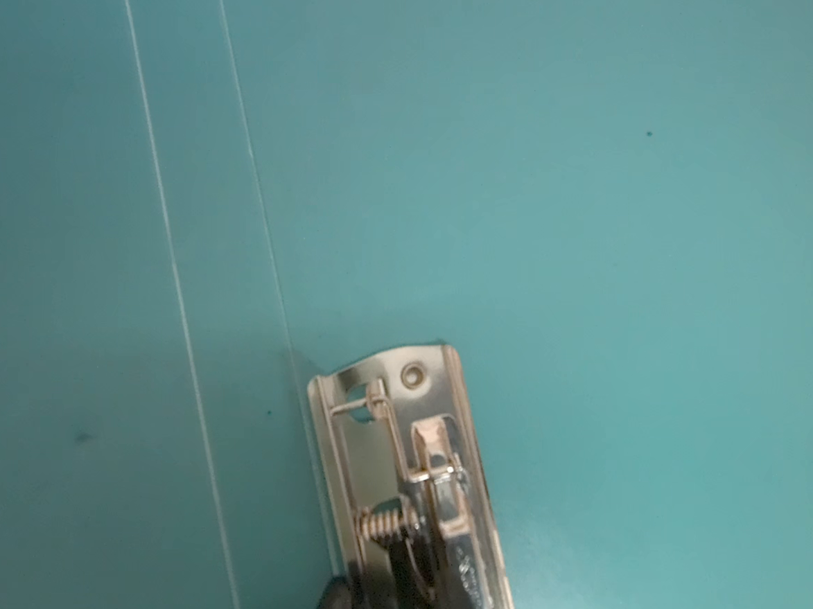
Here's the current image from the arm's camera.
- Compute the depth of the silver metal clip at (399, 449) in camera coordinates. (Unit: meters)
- 0.091 meters
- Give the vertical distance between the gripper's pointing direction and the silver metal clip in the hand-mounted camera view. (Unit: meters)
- up: 0.028 meters
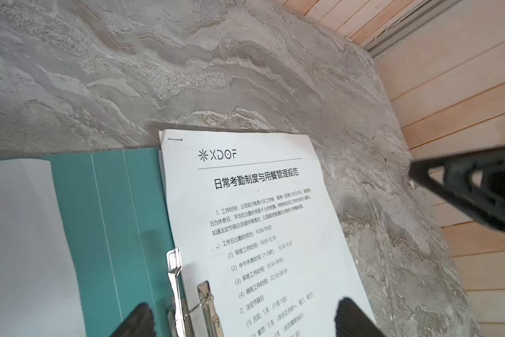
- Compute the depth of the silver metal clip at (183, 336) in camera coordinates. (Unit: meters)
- 0.175 meters
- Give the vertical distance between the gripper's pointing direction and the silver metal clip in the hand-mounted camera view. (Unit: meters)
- down: 0.086 meters
